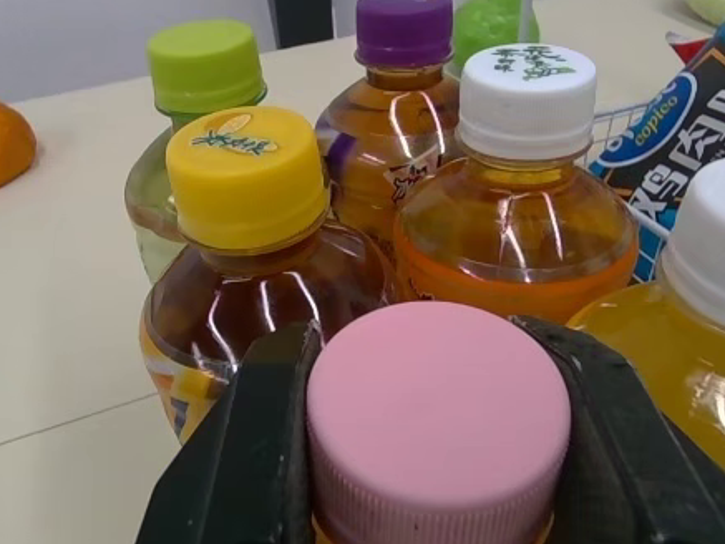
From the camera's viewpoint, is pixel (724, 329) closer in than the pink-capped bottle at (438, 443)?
no
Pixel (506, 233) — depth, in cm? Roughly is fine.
15 cm.
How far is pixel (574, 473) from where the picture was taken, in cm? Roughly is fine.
Approximately 7 cm.
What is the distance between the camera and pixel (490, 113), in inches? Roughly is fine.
Somewhere near 6 in.
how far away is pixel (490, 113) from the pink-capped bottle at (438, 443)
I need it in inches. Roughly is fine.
Straight line: 4 in.
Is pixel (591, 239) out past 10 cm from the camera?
yes
